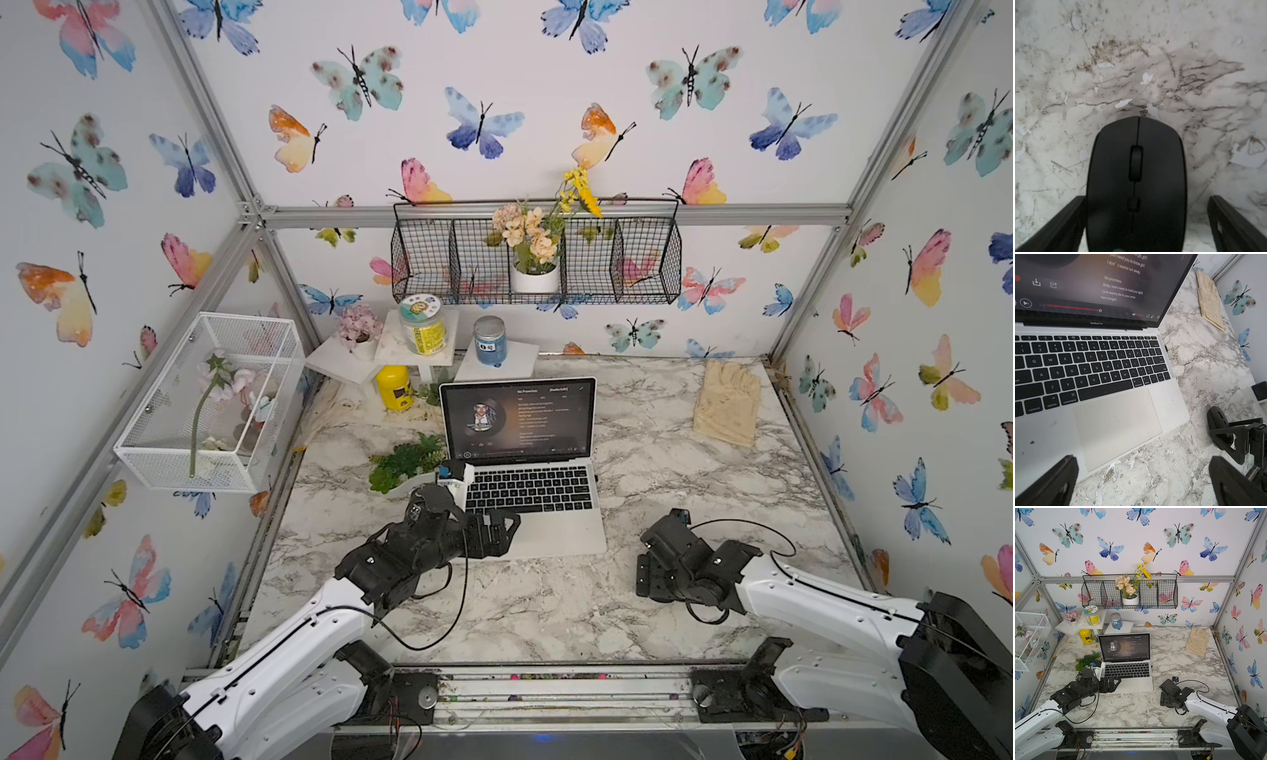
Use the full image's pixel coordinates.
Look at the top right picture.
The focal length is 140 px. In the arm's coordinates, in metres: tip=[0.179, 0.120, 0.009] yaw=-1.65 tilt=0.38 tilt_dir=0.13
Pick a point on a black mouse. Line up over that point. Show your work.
Black mouse: at (1135, 175)
Spot straight below the gripper: (1151, 206)
Gap right in the picture: about -0.009 m
Gap up in the picture: about 0.027 m
Picture right, in the arm's axes = (cos(yaw), sin(yaw)) = (cos(-1.65), sin(-1.65)) = (-0.079, -0.997)
Picture up, in the arm's axes = (-sin(yaw), cos(yaw)) = (0.997, -0.079)
Move = gap right * picture right + gap up * picture up = -0.009 * (-0.079, -0.997) + 0.027 * (0.997, -0.079) = (0.028, 0.007) m
Target = tip + move = (0.179, 0.120) + (0.028, 0.007) = (0.207, 0.127) m
Length of the move = sqrt(0.028^2 + 0.007^2) = 0.029 m
Lined up before the move (within 0.02 m)? 0.029 >= 0.02, so no
